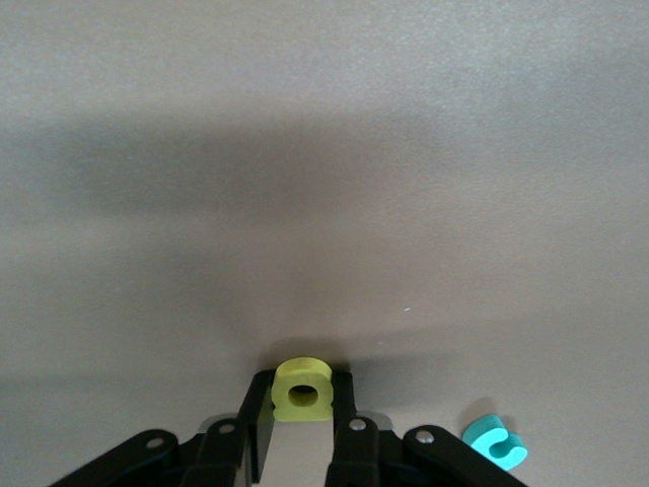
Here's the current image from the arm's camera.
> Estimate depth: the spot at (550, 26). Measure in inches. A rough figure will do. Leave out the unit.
5
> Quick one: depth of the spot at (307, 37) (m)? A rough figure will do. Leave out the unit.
0.12
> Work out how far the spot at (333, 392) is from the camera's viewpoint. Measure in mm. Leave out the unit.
148
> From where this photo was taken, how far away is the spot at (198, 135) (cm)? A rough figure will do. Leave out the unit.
12
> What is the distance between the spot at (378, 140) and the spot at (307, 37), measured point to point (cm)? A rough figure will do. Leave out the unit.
4
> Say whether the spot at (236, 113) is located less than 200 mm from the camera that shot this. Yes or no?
Yes.
